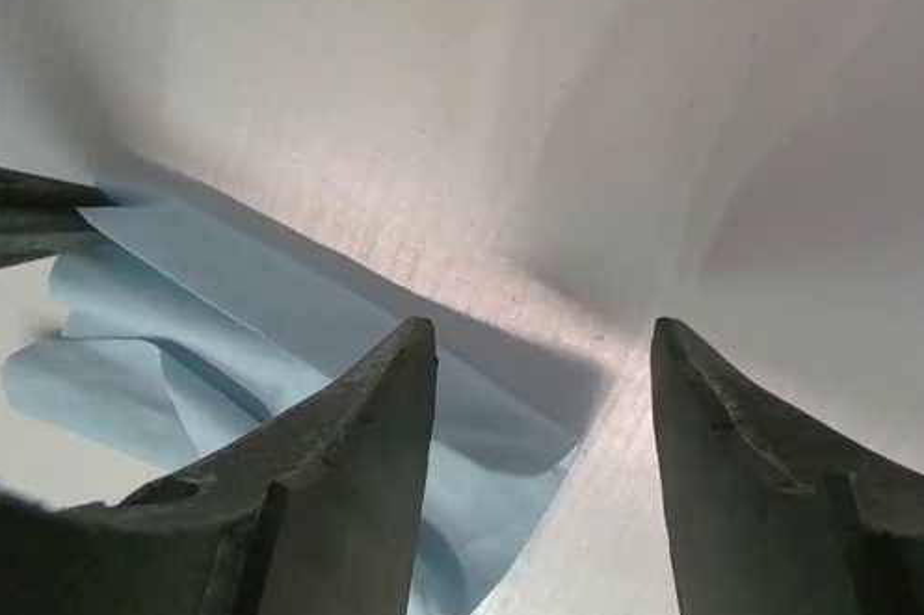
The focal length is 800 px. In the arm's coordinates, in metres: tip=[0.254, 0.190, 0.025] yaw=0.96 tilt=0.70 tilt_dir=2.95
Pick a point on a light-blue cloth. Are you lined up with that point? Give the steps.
Light-blue cloth: pixel (212, 329)
Going straight down, the gripper lands at: (573, 299)
Gap right in the image ≈ -0.092 m
Gap up in the image ≈ -0.017 m
Image right, in the arm's axes = (cos(yaw), sin(yaw)) = (cos(0.96), sin(0.96)) = (0.574, 0.819)
Image up, in the arm's axes = (-sin(yaw), cos(yaw)) = (-0.819, 0.574)
Move = gap right * image right + gap up * image up = -0.092 * (0.574, 0.819) + (-0.017) * (-0.819, 0.574) = (-0.039, -0.085) m
New position = tip + move = (0.254, 0.190) + (-0.039, -0.085) = (0.215, 0.105) m
Distance to move = sqrt((-0.039)^2 + (-0.085)^2) = 0.094 m
Lined up (within 0.02 m)? 0.094 >= 0.02, so no
